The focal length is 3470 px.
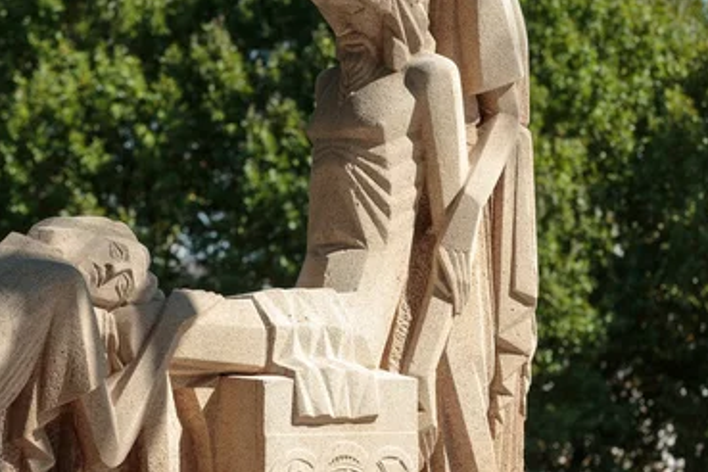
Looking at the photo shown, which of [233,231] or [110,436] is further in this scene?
[233,231]

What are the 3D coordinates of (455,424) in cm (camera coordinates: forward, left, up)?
(1305, -38, -71)

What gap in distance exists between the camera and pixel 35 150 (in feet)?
112

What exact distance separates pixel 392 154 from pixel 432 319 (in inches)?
24.9

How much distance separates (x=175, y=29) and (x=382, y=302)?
22.8 m

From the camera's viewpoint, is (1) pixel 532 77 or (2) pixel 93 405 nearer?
(2) pixel 93 405

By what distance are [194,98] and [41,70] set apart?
1.56 meters

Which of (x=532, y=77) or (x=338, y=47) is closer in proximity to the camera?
(x=338, y=47)

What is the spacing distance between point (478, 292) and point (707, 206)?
883 inches

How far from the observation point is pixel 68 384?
37.7 ft

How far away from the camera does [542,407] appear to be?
33852mm

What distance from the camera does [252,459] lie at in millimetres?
11970

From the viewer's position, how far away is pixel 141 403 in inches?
465

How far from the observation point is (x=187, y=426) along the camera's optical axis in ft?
40.4

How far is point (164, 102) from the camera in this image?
34.3 m

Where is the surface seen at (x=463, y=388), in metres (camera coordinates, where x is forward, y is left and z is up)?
(13.05, -0.41, -0.57)

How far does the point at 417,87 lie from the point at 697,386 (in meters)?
23.4

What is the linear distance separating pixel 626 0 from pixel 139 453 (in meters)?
24.7

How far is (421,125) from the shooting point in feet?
42.4

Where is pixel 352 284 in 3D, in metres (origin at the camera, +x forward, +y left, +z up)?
(12.64, 0.01, -0.18)

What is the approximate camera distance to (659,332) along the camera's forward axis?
36.2 m
